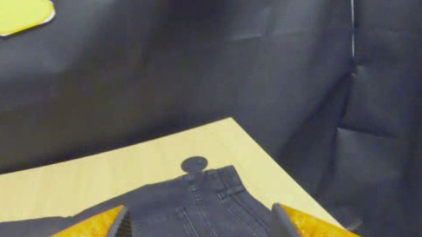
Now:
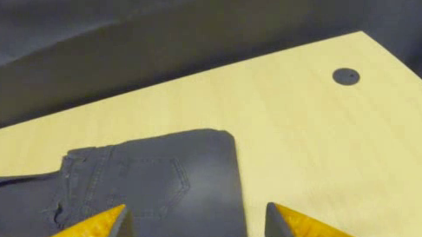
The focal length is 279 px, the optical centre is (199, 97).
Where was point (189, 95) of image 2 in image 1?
[55, 179]
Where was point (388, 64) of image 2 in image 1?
[248, 150]
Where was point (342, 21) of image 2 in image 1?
[209, 109]
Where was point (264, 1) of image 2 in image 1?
[118, 95]
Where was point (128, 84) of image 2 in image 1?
[13, 165]
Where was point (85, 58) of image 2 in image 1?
out of view
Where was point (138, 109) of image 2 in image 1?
[15, 188]
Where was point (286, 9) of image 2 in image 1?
[142, 102]
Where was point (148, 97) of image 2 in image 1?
[26, 178]
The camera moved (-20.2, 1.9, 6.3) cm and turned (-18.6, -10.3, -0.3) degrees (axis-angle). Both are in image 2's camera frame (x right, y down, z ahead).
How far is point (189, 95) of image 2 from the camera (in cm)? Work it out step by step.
Match in image 1: (55, 179)
Lens distortion: too large to triangulate
Estimated depth ≈ 58.3 cm
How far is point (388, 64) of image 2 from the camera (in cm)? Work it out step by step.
Match in image 1: (248, 150)
Lens distortion: too large to triangulate
Estimated depth ≈ 49.3 cm
